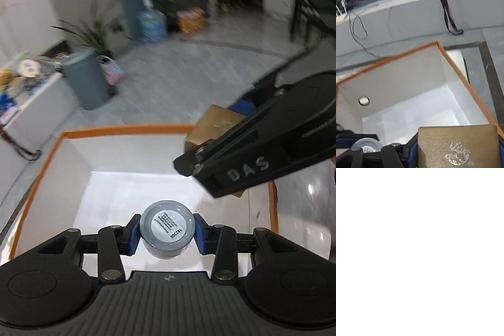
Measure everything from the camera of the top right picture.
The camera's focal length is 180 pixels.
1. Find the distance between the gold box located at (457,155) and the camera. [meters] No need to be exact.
0.10m
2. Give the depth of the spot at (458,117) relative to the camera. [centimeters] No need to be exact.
33cm
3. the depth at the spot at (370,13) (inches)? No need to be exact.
51in
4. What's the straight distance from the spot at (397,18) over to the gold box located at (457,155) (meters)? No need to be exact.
1.34m
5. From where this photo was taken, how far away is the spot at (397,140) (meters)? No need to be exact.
0.34m
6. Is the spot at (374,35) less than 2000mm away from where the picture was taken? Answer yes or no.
yes
